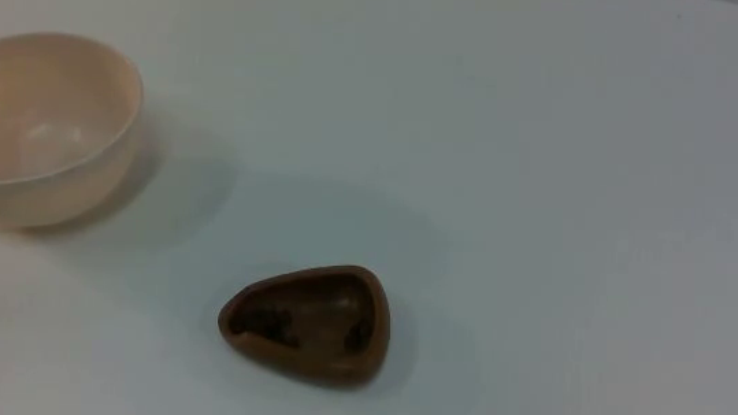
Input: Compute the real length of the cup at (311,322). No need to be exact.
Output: 9 cm
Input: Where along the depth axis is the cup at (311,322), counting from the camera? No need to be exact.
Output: 47 cm
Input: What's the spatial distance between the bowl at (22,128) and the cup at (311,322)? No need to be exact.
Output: 26 cm
